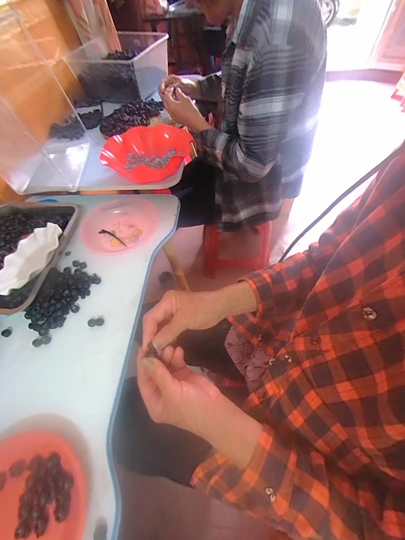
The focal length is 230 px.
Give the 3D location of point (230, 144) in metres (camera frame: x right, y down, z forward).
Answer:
(0.077, -0.339, 0.625)

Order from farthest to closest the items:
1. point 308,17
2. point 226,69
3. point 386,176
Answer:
point 226,69 → point 308,17 → point 386,176

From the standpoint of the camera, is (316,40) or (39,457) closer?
(39,457)

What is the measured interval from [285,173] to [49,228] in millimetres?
678

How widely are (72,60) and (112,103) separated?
0.550 feet

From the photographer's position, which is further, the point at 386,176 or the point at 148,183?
the point at 148,183

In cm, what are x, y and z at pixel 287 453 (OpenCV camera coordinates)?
(10.2, 22.0, 27.9)

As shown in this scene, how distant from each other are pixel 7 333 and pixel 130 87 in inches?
37.58

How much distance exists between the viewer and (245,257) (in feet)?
3.752

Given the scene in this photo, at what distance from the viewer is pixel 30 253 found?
1.810ft

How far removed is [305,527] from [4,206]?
0.847 metres

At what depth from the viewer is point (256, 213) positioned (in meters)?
0.821

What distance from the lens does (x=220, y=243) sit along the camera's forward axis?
113.5 cm

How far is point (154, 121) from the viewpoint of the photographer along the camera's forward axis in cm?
81.8

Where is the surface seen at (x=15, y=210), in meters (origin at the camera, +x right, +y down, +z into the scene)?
(-0.495, -0.158, 0.615)

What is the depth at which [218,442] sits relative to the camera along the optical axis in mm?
277

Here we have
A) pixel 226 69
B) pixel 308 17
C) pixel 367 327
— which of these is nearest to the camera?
pixel 367 327

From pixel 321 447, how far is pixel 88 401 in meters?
0.365

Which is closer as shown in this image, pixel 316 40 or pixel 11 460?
pixel 11 460

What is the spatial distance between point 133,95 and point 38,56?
31.8cm

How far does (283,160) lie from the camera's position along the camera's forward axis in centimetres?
68.7

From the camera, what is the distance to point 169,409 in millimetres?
284

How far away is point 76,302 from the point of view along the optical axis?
0.491 metres
